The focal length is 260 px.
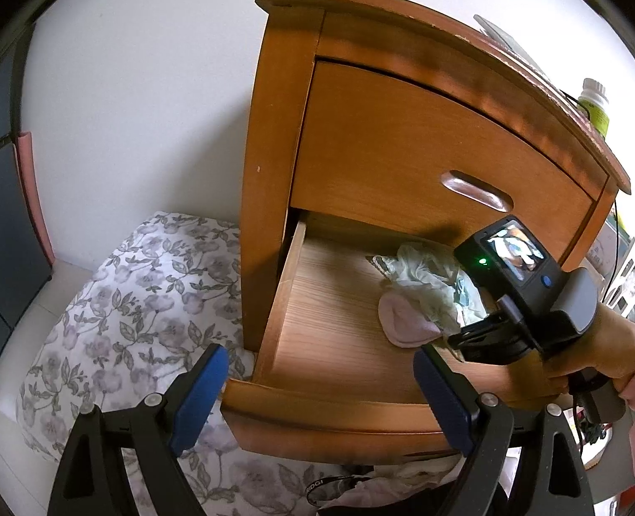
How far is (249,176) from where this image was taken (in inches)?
9.18

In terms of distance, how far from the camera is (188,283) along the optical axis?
0.49m

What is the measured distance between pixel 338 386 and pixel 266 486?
208 millimetres

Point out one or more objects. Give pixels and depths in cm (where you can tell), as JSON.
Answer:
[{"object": "pink sock", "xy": [403, 324], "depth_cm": 28.0}, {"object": "crumpled pale green lacy garment", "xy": [429, 278], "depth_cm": 34.0}, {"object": "floral pillow", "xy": [123, 324], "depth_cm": 37.9}, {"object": "bottle", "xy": [594, 106]}]

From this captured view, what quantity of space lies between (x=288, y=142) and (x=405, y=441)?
246 millimetres

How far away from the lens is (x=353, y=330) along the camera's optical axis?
0.903ft

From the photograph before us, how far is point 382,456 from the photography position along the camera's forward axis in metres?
0.15

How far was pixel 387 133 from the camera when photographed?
20.3cm

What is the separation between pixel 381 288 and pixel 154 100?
0.75 meters

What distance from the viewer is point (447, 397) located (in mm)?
76

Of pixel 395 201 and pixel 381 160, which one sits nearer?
pixel 381 160

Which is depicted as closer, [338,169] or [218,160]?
[338,169]

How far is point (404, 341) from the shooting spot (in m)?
0.27

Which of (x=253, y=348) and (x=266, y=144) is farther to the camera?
(x=253, y=348)

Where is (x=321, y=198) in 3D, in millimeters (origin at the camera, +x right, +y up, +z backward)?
(4, 59, -249)

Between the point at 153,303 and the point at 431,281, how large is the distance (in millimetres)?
504

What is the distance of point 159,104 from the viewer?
516 mm

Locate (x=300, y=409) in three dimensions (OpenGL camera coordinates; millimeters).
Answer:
(-9, -74, -110)
